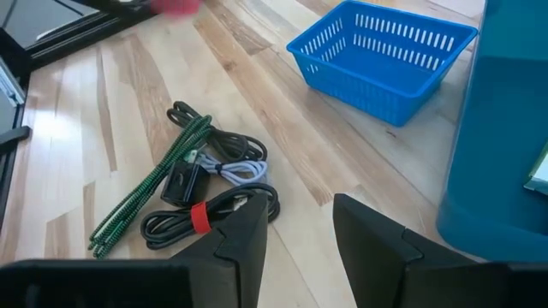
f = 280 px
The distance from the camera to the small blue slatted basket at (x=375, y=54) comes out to 35.0 cm.
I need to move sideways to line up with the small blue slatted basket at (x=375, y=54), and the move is 11.6 cm right.
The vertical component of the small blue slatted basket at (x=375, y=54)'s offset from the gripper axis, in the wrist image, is 5.4 cm up.
